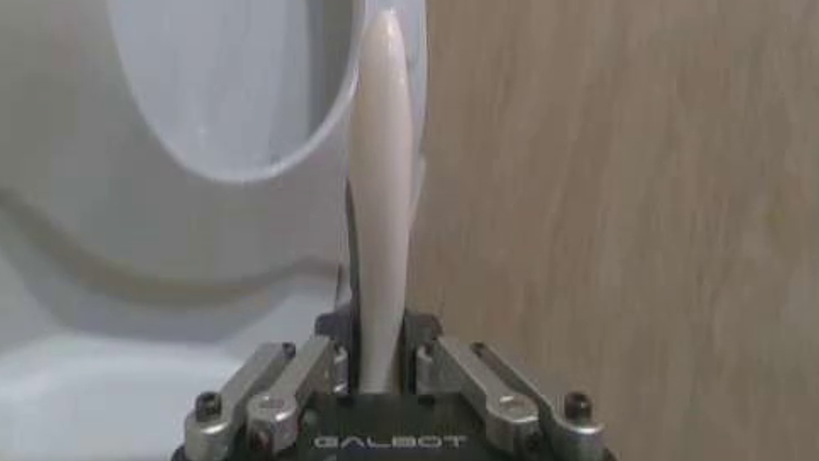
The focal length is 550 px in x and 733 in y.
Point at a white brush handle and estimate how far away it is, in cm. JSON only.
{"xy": [381, 133], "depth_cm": 17.4}
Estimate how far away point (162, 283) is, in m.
0.388
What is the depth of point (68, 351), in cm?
36.3
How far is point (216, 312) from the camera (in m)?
0.422
